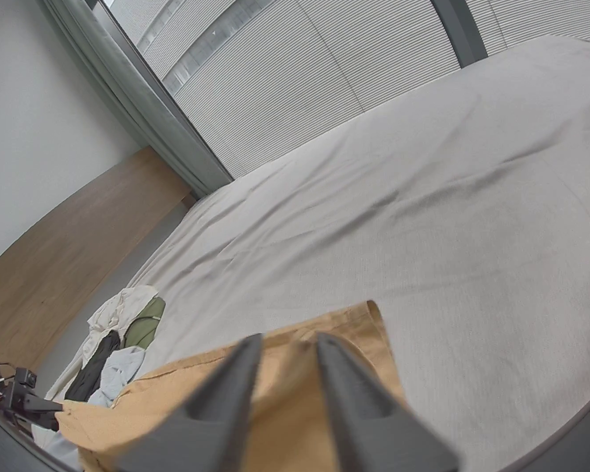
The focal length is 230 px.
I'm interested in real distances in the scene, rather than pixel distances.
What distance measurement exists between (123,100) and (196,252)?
1.056m

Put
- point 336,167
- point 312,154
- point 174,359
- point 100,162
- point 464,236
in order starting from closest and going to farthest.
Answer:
point 464,236
point 174,359
point 336,167
point 312,154
point 100,162

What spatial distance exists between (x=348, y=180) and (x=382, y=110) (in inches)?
18.75

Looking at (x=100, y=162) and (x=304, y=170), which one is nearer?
(x=304, y=170)

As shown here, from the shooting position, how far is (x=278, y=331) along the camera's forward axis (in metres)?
0.259

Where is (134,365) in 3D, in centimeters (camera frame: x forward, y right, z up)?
(37.0, -31.8, -26.7)

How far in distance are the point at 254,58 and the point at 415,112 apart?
81.0 cm

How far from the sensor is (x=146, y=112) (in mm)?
974

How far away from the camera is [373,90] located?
0.872 metres

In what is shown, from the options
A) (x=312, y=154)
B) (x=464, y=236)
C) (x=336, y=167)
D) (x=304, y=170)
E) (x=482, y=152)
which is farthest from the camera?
(x=312, y=154)

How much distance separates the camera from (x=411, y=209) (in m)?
0.290

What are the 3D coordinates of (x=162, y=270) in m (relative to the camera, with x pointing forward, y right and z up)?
(0.691, -0.434, -0.122)

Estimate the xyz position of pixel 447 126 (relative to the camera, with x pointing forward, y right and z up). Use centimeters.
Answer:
(38.5, 31.4, 21.5)

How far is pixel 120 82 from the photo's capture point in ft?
2.830

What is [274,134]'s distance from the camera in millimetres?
1119

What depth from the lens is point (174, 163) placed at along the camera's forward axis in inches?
47.06

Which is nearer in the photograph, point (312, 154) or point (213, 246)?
point (213, 246)

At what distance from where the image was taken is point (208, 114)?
44.24 inches

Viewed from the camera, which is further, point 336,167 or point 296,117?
point 296,117

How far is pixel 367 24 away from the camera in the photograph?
0.699 m

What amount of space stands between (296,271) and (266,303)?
6.2 centimetres

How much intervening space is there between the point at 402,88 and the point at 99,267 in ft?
5.083

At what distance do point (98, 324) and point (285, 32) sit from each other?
1.297 m
